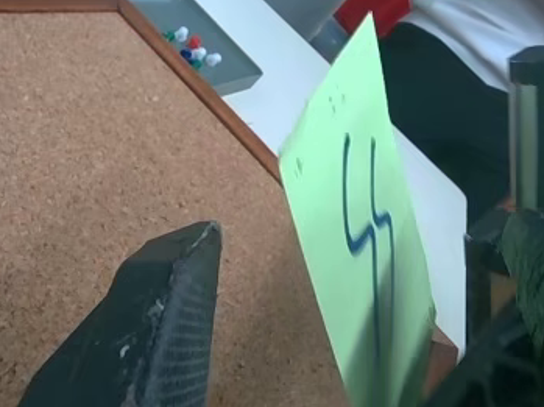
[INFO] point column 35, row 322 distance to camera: 183 millimetres.
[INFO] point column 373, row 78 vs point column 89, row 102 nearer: Point column 373, row 78.
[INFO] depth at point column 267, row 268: 280 millimetres.
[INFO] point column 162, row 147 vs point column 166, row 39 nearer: Point column 162, row 147.
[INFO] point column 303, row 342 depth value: 261 millimetres.
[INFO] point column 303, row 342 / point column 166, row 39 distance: 200 millimetres.
